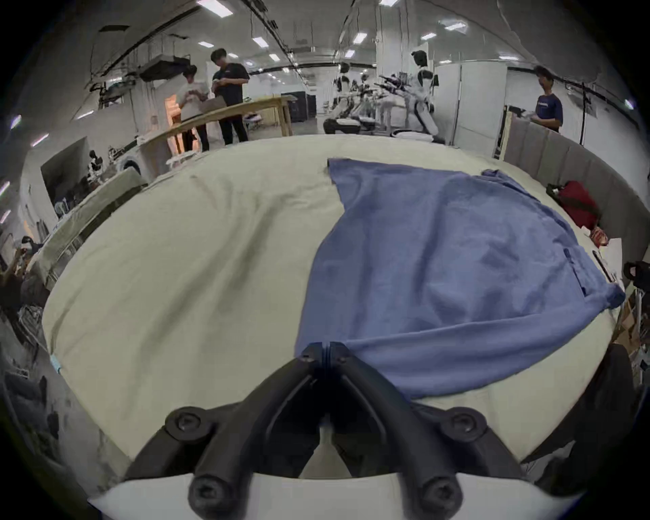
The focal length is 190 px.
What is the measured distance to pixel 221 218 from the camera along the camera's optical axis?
0.245 metres

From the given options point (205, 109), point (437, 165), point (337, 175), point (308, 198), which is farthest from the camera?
point (205, 109)

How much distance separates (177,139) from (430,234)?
3.054 metres

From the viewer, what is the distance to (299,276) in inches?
6.64

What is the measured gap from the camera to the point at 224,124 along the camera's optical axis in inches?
72.79

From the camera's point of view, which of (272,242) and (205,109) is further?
(205,109)

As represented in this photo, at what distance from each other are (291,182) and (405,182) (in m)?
0.204

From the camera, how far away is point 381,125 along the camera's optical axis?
3.591m

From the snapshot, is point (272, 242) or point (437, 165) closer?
point (272, 242)

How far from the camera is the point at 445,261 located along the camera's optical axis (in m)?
0.178

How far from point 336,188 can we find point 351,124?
3573 mm

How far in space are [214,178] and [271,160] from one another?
0.159 m

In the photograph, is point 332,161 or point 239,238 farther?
point 332,161

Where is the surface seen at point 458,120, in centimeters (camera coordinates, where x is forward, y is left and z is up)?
(210.8, -219.3, 231.4)

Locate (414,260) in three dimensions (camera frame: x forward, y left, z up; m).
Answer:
(0.176, -0.087, 0.000)

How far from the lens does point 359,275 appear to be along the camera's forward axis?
16.9cm

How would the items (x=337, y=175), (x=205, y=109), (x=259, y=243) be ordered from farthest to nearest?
1. (x=205, y=109)
2. (x=337, y=175)
3. (x=259, y=243)

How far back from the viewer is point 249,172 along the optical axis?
40.5 centimetres

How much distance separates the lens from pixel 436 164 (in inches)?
17.87

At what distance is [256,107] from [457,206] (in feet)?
5.925

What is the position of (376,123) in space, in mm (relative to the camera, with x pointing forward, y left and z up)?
(3659, -1207, 3222)

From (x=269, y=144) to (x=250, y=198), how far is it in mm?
600

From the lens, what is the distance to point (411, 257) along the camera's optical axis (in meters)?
0.179
